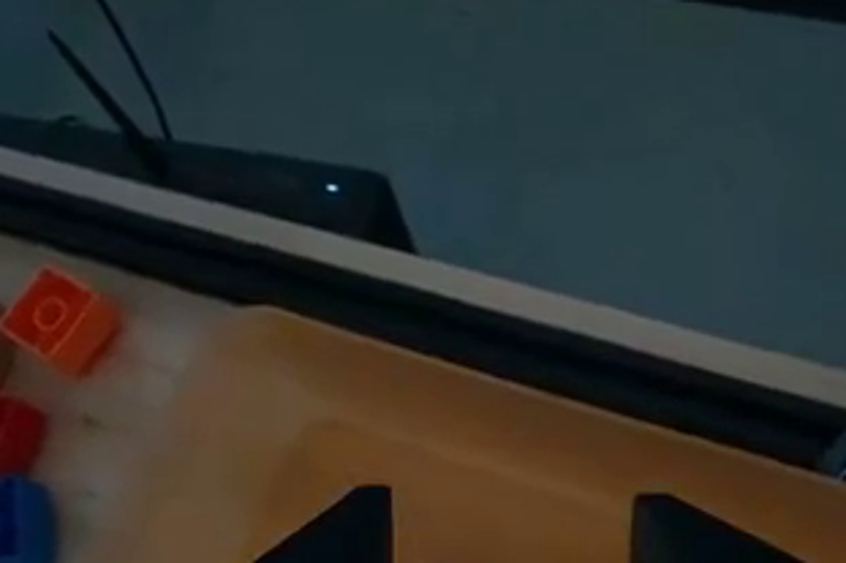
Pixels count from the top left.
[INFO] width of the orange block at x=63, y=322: 3.9 cm
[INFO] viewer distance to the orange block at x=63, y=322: 34.3 cm
